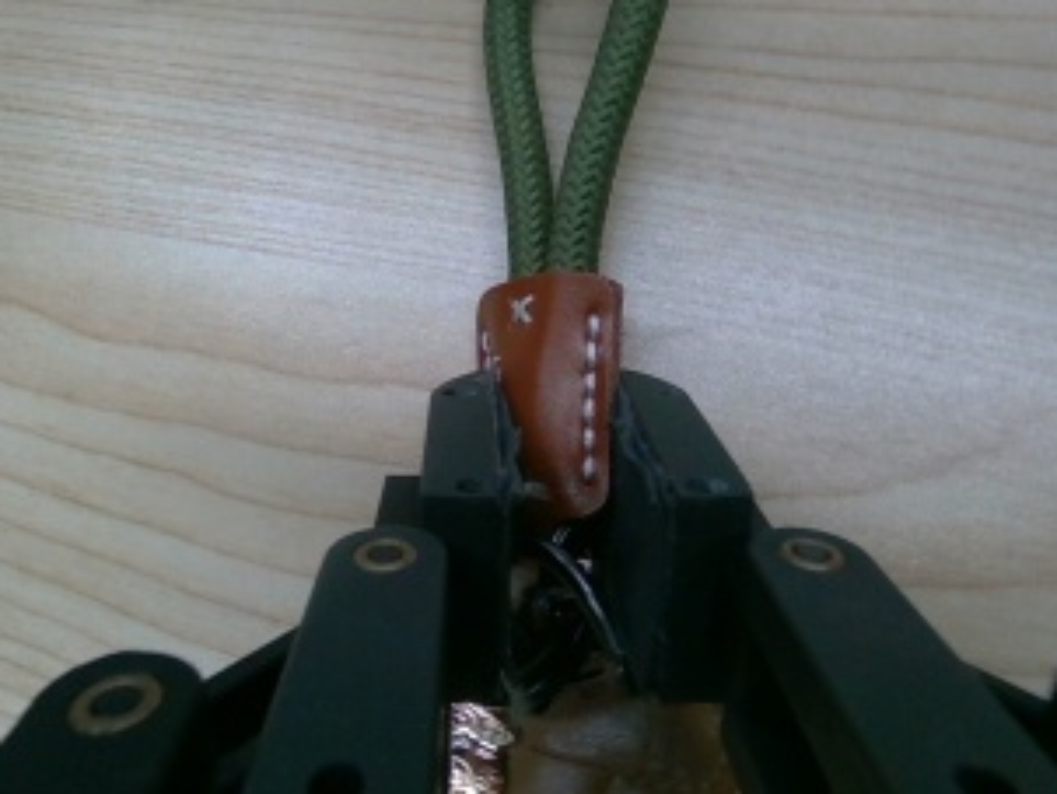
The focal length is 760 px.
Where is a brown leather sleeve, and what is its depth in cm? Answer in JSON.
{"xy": [547, 316], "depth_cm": 8.7}
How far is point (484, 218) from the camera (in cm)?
11.9
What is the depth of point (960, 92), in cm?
10.8
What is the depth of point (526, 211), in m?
0.095
